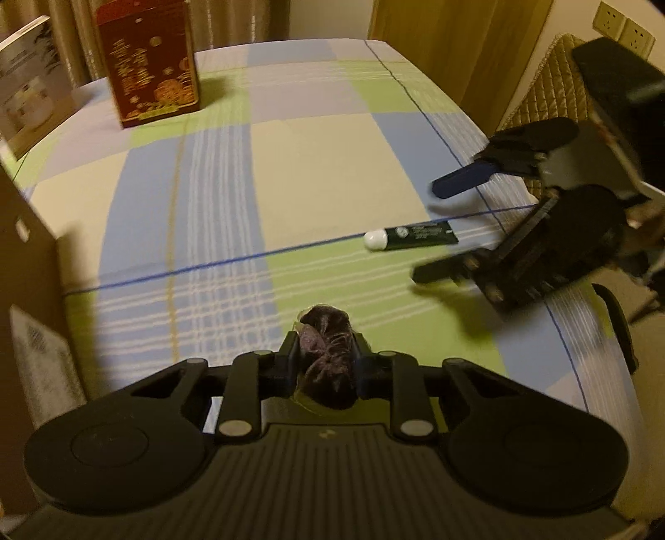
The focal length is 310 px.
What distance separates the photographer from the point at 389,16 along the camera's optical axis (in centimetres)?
46.4

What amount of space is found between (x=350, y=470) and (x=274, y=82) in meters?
0.44

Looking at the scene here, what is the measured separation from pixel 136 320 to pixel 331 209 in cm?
17.8

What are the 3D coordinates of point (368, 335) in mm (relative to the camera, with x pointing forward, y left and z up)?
(203, -28, -48)

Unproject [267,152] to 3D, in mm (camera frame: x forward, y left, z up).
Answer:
(290, 59, 110)

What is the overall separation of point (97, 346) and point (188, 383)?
0.536ft

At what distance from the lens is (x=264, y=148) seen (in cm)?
29.2

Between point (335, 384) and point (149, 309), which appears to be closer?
point (335, 384)

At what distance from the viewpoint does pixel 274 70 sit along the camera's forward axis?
0.39 meters

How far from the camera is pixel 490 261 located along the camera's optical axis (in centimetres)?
14.3

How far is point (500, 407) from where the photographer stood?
0.200 ft

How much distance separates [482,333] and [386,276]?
87 mm

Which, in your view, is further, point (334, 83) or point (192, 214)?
point (334, 83)

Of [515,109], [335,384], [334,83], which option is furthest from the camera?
[515,109]

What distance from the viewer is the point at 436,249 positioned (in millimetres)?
246

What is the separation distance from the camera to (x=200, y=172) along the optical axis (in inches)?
10.55

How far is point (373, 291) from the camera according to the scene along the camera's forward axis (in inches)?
8.72

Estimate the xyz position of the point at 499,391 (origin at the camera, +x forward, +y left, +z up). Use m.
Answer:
(0.073, -0.050, -0.037)

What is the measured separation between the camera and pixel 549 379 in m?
0.19

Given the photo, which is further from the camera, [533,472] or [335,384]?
[335,384]

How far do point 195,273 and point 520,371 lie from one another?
258mm

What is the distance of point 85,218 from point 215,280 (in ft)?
0.53

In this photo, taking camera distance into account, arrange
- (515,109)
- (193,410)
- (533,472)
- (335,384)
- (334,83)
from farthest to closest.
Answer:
(515,109)
(334,83)
(335,384)
(193,410)
(533,472)
